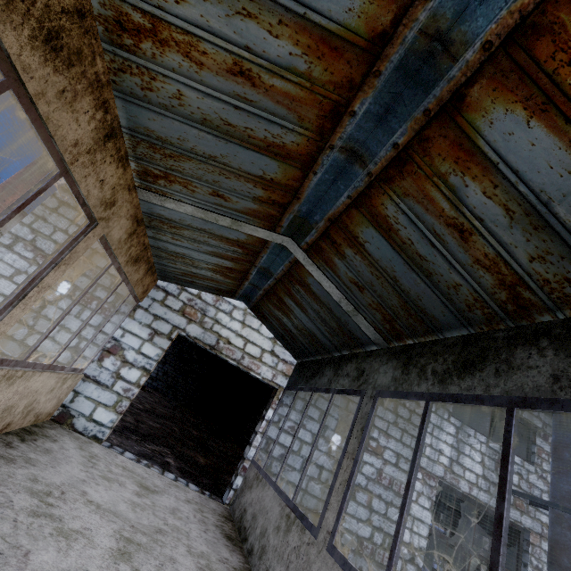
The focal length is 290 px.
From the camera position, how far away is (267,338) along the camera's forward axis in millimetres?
6316

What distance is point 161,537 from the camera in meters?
3.13

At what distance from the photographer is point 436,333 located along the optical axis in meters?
2.83

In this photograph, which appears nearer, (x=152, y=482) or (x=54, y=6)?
(x=54, y=6)

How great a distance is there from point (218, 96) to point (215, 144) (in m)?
0.43

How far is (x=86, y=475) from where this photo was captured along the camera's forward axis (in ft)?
11.7

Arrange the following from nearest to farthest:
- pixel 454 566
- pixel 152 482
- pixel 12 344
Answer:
pixel 152 482, pixel 12 344, pixel 454 566

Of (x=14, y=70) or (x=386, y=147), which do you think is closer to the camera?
(x=14, y=70)

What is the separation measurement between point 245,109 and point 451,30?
4.14 feet

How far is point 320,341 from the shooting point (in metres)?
4.83

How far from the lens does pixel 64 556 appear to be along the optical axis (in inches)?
86.3

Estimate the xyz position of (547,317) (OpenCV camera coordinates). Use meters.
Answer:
(1.83, 0.22, 1.99)

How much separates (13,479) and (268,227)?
358cm

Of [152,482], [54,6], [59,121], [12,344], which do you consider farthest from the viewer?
[12,344]

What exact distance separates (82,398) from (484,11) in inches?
259

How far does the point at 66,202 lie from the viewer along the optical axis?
229 inches

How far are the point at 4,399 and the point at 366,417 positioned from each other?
3939 millimetres

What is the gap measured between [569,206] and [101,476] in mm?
5396

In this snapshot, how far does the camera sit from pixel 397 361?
321 cm

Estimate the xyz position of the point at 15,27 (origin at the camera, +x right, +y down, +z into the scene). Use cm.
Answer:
(-125, -120, 133)

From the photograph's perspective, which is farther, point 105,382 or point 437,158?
point 105,382

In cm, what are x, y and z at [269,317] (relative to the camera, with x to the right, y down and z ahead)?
(-32, 64, 580)

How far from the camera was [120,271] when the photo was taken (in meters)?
4.05
